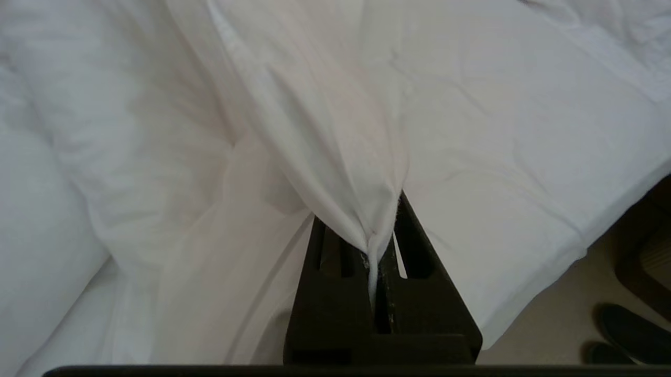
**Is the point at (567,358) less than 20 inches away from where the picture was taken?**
No.

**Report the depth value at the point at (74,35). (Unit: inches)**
The camera is 11.9 inches from the point at (74,35).

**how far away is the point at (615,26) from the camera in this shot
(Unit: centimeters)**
61.1 centimeters, roughly.

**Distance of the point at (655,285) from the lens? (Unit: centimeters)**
Around 91.2 centimeters.

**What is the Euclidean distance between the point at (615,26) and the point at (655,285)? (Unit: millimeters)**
736 millimeters

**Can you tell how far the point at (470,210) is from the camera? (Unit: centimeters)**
Maybe 43.1 centimeters.

